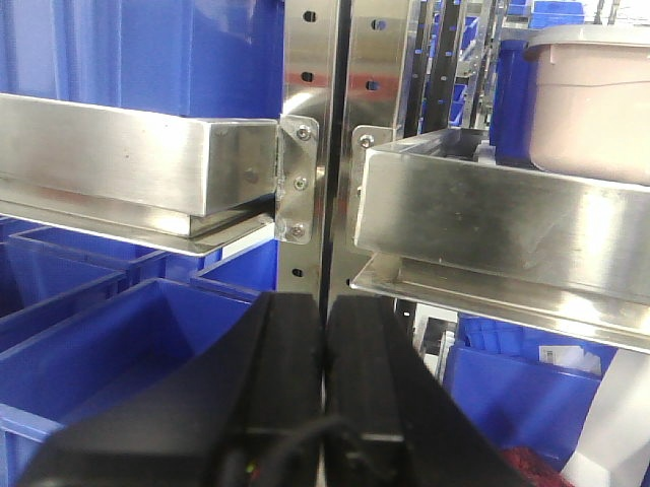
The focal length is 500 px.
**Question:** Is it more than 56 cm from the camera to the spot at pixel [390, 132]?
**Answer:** nope

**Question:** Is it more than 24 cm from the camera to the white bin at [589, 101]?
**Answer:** yep

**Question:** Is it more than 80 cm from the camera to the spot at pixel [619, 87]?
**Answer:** nope

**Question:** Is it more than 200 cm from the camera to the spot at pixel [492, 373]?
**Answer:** nope

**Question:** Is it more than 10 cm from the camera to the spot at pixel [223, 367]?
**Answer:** nope

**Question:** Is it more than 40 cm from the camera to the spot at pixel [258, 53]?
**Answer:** yep

